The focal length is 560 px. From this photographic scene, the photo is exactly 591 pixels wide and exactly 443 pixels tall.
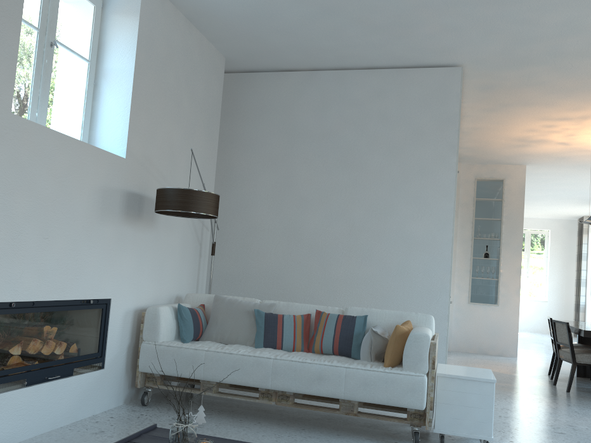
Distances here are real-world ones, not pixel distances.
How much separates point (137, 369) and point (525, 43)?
423cm

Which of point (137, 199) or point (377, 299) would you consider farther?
point (377, 299)

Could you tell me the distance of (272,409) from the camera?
174 inches

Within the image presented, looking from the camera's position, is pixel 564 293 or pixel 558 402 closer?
pixel 558 402

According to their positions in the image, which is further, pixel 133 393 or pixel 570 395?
pixel 570 395

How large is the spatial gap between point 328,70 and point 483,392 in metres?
3.61

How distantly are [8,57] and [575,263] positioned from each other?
15923 millimetres

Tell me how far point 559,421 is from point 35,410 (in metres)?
4.12

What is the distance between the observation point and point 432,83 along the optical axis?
5548mm

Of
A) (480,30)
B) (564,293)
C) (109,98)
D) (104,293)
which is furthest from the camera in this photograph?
(564,293)

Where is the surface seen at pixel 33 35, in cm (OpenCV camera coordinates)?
(-168, -119, 362)

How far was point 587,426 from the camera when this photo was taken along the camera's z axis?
4705mm

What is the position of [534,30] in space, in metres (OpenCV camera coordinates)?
(1.96, -1.57, 4.68)

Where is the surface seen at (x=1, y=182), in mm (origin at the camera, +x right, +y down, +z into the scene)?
(-1568, -206, 2991)

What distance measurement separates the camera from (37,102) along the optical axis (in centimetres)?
366

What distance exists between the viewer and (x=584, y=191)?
11.6m

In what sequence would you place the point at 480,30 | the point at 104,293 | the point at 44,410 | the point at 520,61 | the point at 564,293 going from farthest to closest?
the point at 564,293 > the point at 520,61 > the point at 480,30 > the point at 104,293 > the point at 44,410

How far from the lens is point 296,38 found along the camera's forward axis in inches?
204

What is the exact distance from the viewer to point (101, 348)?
3.94 meters

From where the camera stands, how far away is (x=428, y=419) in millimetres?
3667

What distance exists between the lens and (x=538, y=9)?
14.3 feet

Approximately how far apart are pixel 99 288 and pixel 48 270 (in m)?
0.55

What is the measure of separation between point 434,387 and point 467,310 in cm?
619
